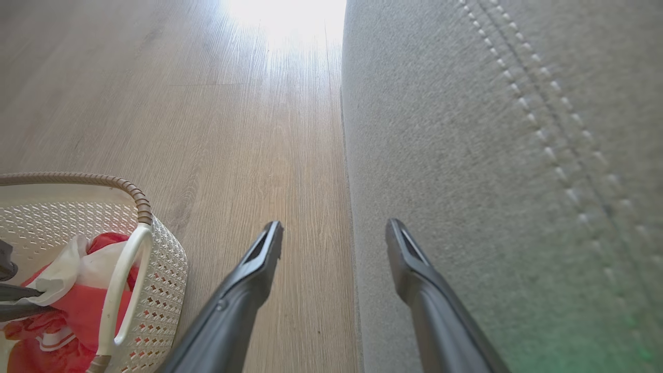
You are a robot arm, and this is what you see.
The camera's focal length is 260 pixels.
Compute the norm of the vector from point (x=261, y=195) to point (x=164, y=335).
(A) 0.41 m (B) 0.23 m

B

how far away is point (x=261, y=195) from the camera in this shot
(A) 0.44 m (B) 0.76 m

A

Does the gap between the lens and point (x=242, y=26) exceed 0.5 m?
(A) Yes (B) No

A

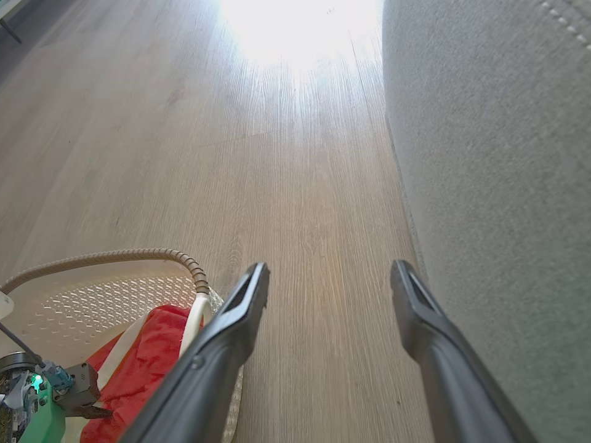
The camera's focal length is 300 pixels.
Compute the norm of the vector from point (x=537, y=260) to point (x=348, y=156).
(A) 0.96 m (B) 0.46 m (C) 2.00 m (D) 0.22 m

B

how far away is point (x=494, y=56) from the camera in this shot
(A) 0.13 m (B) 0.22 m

A

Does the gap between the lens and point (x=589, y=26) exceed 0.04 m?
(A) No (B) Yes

B

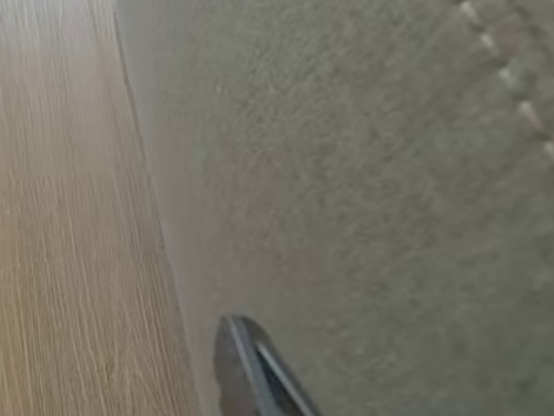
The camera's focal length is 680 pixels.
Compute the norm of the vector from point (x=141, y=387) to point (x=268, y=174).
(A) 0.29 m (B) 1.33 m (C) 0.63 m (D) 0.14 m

A

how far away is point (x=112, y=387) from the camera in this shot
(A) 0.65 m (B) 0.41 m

B

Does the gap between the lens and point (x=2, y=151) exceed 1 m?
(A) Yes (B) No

B

